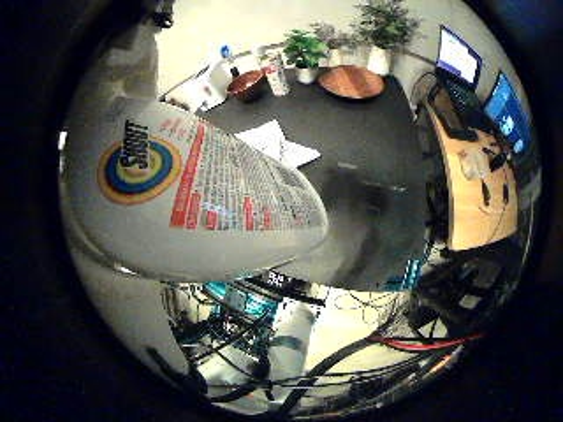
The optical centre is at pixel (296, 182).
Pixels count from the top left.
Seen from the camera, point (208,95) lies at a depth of 20 inches.
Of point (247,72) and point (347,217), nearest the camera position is point (347,217).
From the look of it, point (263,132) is 14 inches from the camera.
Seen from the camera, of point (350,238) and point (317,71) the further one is point (317,71).
